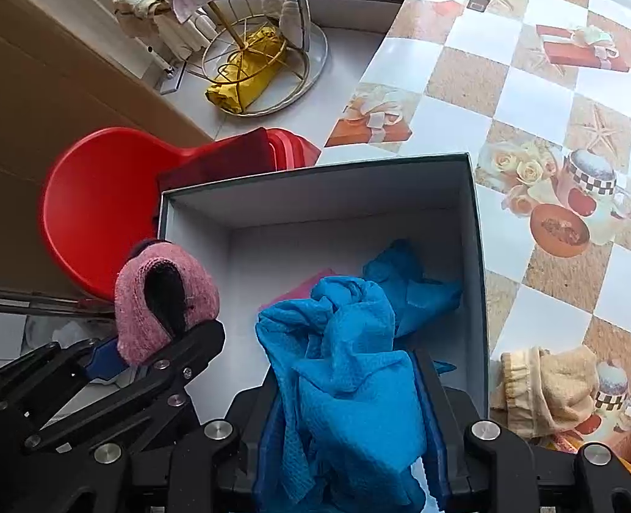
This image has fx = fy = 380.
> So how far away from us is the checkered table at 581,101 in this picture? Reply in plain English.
Somewhere near 0.256 meters.
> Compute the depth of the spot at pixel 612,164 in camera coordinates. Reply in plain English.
Depth: 0.240 meters.
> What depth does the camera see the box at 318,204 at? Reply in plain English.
It's 0.274 meters away.
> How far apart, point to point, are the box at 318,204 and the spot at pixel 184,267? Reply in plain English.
Approximately 0.141 meters.
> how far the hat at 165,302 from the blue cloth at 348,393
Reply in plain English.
Around 0.093 meters.
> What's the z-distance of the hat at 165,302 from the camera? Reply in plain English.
Estimated at 0.148 meters.
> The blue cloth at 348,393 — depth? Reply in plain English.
Looks like 0.091 meters.
